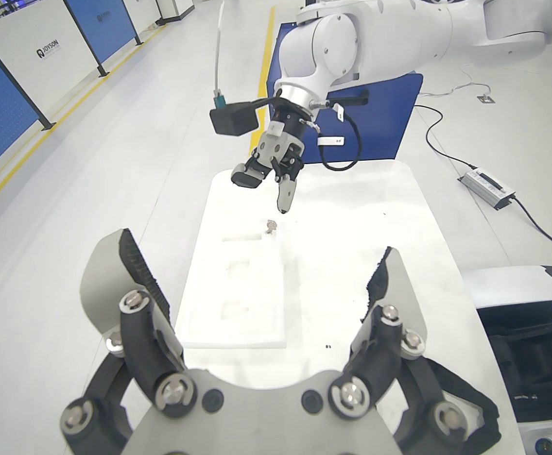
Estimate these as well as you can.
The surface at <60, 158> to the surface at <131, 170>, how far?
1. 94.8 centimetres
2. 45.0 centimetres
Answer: 1
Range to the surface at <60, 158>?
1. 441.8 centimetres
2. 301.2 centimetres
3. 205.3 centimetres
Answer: 3
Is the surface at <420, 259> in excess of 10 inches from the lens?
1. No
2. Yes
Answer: 2
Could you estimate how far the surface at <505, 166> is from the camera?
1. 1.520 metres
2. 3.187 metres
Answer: 1
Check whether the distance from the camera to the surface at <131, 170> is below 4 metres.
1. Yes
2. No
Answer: 1
